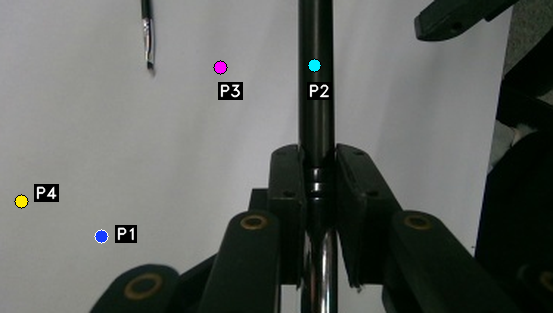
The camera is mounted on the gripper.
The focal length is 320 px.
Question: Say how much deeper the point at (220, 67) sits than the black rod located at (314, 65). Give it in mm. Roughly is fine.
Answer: 112

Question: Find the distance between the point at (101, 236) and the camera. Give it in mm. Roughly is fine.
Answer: 174

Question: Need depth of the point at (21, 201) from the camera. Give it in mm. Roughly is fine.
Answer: 177

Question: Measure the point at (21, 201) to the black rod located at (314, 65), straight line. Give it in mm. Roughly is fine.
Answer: 180

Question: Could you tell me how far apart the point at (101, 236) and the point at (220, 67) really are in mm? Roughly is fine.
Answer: 119

